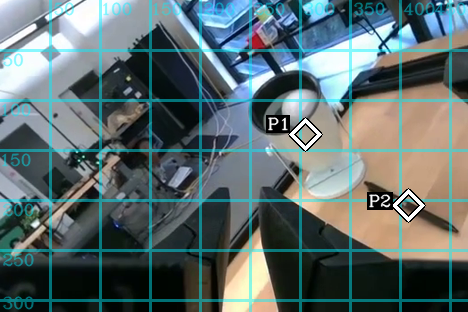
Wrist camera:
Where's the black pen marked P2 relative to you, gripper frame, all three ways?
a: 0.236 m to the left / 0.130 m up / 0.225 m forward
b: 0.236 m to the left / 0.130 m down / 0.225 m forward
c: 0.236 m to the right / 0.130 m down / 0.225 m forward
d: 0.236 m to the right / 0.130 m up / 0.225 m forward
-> c
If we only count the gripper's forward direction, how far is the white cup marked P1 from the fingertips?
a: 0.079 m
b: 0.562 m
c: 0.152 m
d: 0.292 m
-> d
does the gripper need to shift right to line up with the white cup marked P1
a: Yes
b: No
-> a
